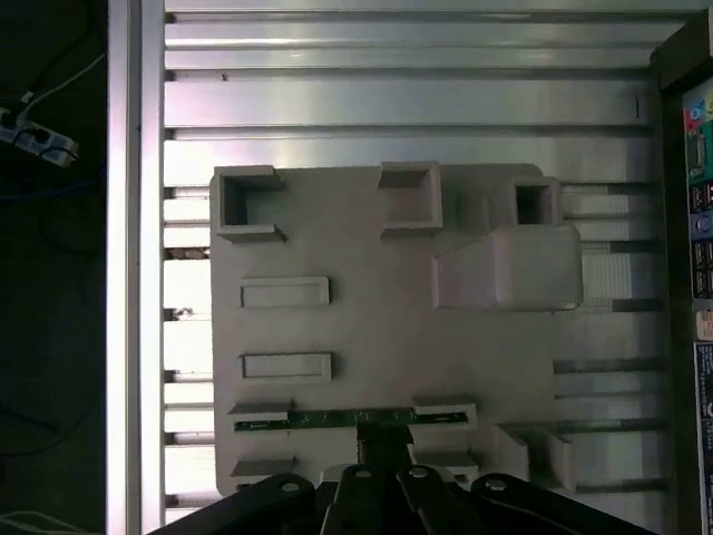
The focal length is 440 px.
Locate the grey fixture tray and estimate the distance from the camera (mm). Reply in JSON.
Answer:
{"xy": [379, 336], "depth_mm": 281}

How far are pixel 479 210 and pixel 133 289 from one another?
0.232m

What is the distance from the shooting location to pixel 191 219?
289 mm

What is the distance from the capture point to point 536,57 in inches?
11.76

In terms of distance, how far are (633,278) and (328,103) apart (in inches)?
9.28

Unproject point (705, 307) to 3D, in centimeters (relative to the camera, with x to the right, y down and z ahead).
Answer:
(21.4, 2.0, 26.6)

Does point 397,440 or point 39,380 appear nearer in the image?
point 397,440

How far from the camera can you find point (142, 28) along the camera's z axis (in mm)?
293

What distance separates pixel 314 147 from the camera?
0.291m

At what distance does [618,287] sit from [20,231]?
4.321 feet

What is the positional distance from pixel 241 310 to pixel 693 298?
285mm

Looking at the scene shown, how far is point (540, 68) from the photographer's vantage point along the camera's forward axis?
29.8 cm

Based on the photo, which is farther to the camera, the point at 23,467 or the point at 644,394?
the point at 23,467

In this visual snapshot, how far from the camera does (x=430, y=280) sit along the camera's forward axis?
0.283 meters

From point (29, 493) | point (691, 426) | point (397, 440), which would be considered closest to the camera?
point (397, 440)

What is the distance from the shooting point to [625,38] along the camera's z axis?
0.300 m

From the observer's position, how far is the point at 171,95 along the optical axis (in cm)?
29.3

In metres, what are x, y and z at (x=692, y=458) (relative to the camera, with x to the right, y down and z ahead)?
(0.211, 0.115, 0.273)
